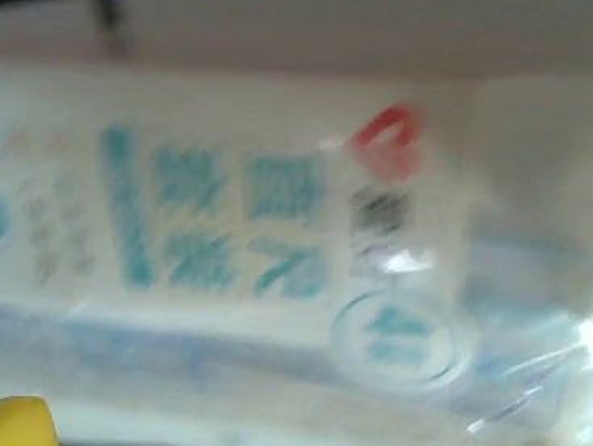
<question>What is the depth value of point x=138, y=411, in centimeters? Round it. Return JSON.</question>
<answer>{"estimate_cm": 14}</answer>
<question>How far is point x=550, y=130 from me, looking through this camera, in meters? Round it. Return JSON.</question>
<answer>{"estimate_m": 0.09}</answer>
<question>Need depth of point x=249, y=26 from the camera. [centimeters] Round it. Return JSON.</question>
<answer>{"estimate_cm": 10}</answer>
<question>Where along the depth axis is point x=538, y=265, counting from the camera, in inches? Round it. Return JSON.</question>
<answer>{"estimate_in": 4}</answer>
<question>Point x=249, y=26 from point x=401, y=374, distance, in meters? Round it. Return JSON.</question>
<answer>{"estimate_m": 0.07}</answer>
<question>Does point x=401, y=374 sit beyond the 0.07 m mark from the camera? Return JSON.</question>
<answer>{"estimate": true}</answer>
